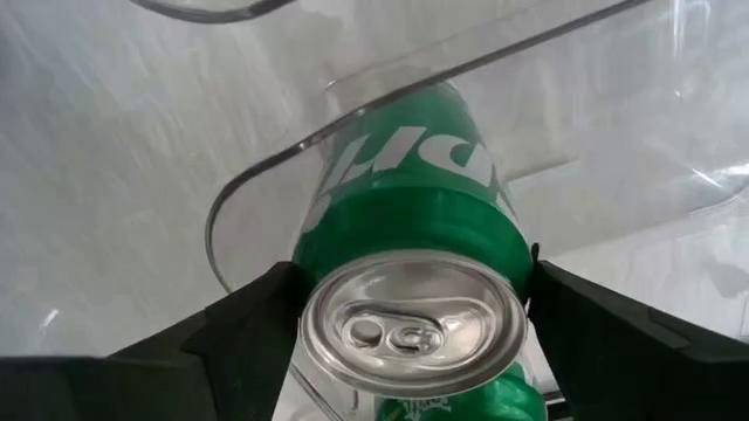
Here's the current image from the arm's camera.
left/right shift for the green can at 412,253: Left 0.4 cm.
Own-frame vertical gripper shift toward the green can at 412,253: Up.
